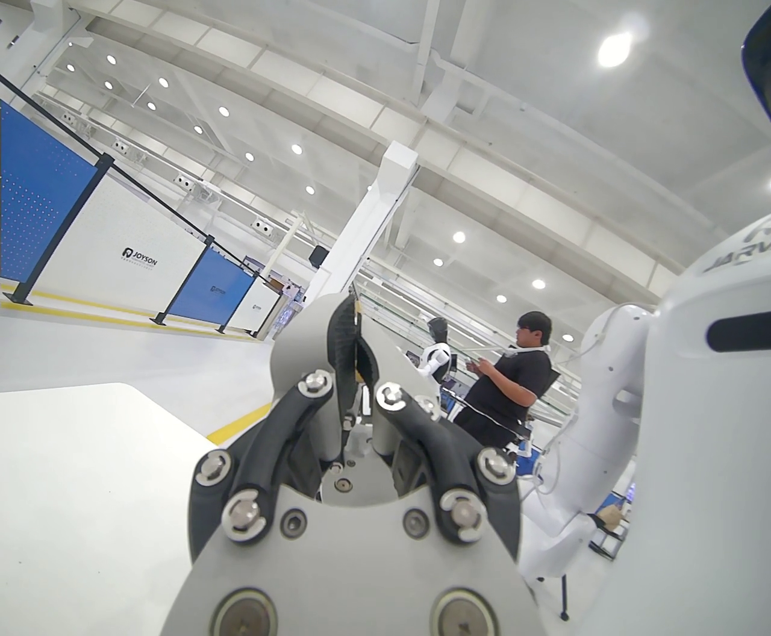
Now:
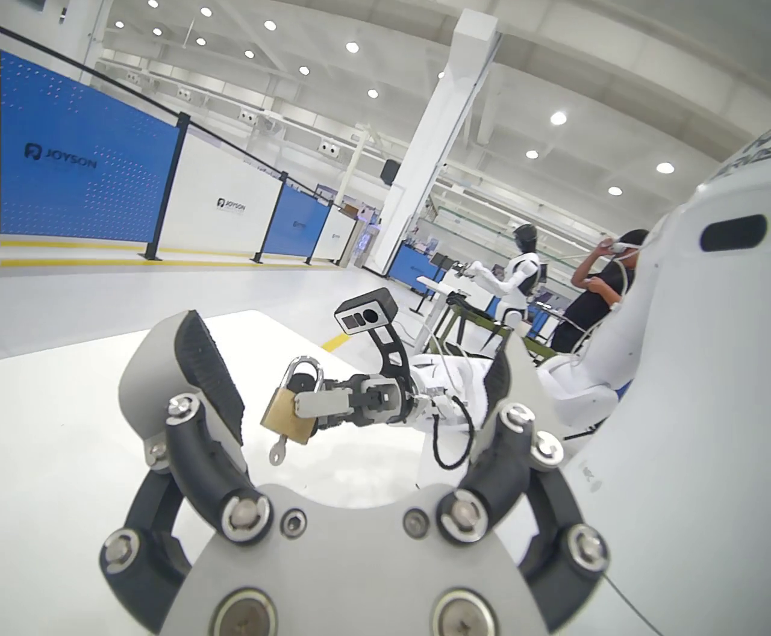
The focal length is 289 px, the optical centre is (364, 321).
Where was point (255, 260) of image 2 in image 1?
[157, 321]
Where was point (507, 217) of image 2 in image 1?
[418, 310]
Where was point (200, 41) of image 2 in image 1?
[150, 105]
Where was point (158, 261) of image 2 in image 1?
[27, 305]
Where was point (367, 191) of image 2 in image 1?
[295, 270]
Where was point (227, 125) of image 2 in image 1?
[161, 185]
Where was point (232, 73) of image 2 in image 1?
[177, 141]
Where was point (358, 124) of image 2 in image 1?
[293, 211]
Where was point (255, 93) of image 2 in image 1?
[196, 164]
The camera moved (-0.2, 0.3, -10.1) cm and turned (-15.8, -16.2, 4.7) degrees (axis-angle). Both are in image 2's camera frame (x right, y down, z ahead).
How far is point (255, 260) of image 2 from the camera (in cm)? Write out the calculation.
In image 1: (157, 321)
Lens distortion: small
With the camera's turn undone = (157, 321) rotated by (15.8, 16.2, -4.7) degrees = (256, 257)
Parallax in y = 257 - 260 = -3 px, too small to triangulate
Depth ≈ 353.6 cm
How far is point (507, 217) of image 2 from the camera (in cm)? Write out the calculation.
In image 1: (418, 310)
Lens distortion: small
With the camera's turn undone = (418, 310) rotated by (15.8, 16.2, -4.7) degrees = (511, 212)
Parallax in y = 212 - 217 = -5 px, too small to triangulate
Depth ≈ 563.8 cm
